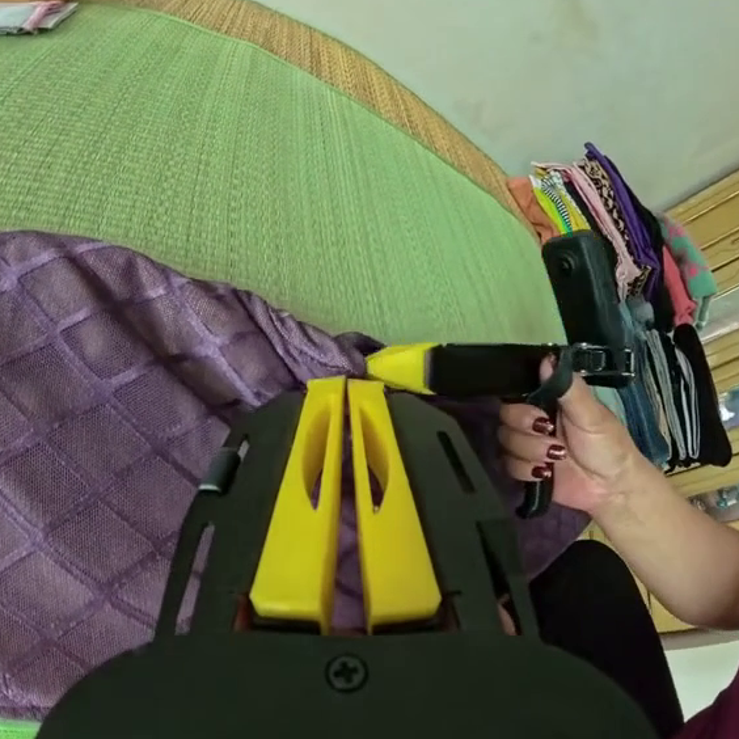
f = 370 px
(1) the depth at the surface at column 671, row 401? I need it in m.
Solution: Its depth is about 1.287m.
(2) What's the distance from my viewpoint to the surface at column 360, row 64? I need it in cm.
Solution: About 90.6cm.
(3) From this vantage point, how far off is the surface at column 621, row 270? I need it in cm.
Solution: 112.5cm from the camera.
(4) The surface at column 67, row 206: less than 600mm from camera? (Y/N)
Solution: Y
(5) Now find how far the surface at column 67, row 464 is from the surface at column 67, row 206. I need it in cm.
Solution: My estimate is 25.7cm.
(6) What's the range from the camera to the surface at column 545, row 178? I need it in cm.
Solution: I'd estimate 128.2cm.
